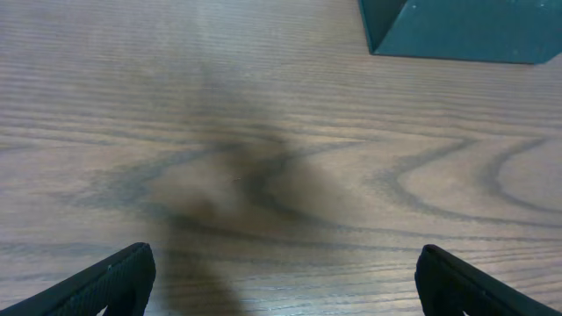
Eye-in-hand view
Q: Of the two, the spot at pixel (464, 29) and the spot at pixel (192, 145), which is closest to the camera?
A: the spot at pixel (192, 145)
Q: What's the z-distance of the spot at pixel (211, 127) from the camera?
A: 225 mm
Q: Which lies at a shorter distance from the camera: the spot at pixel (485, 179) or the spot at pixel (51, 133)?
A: the spot at pixel (51, 133)
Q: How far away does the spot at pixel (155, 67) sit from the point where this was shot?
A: 237 mm
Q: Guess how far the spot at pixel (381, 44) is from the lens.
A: 268 mm
